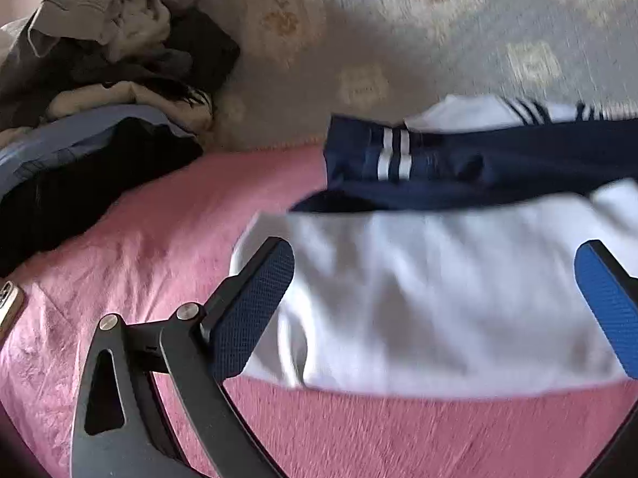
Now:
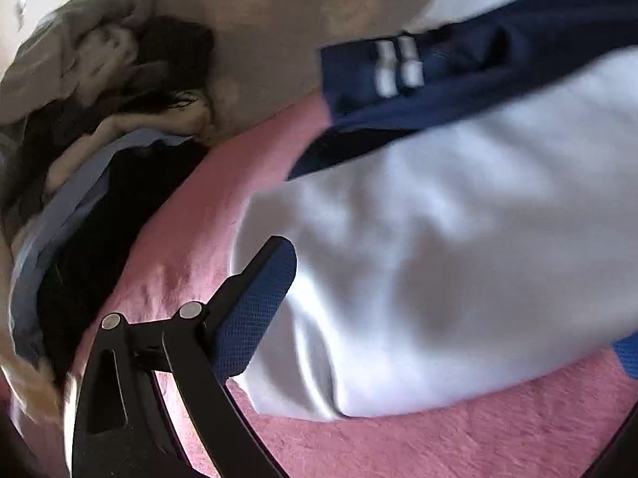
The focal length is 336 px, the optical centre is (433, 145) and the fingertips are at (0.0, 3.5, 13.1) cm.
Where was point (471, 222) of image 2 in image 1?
[424, 287]
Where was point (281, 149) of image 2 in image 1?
[275, 183]
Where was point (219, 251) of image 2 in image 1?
[206, 244]
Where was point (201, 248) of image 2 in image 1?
[183, 234]
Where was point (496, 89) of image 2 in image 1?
[462, 199]
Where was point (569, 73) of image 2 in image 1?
[517, 202]
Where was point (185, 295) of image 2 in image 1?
[160, 266]
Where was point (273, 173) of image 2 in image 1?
[267, 200]
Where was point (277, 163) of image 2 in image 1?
[271, 194]
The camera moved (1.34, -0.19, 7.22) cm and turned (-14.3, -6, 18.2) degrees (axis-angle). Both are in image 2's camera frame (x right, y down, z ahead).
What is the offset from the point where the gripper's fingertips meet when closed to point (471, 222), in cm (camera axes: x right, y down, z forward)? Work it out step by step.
In image 1: (424, 287)
Lens distortion: too large to triangulate
Depth ≈ 13.0 cm
Right of the camera = (x - centre x) × depth / focal length = (471 - 433) × 13.0 / 336 = 1.5 cm
Down from the camera = (y - centre y) × depth / focal length = (222 - 145) × 13.0 / 336 = 3.0 cm
From the fingertips = (right, down, depth) - fingertips = (1.5, 3.0, 13.0) - (0.0, 3.5, 13.1) = (1.5, -0.5, -0.1) cm
Is that point where the fingertips would close? yes
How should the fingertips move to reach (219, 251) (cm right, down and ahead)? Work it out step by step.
In image 1: (206, 244)
Lens distortion: large, but it has little effect on this depth
Without the rotation = (206, 244) rotated by (14.3, 6, -18.2) degrees = (289, 208)
Shift in x = 289 - 219 = 70 px
Pixels from centre = 289 - 433 = -144 px
Depth = (focal length × move right - pixels from centre × move ahead) / shift = (336 × 1.34 - (-144) × 7.22) / 70 = (450.24 - (-1039.68)) / 70 = 1489.92 / 70 = 21.3 cm
Right of the camera ≈ -16.6 cm
Down from the camera ≈ 8.2 cm
From the fingertips = (right, down, depth) - fingertips = (-16.6, 8.2, 21.3) - (0.0, 3.5, 13.1) = (-16.6, 4.7, 8.2) cm
Is that point where the fingertips would close? no
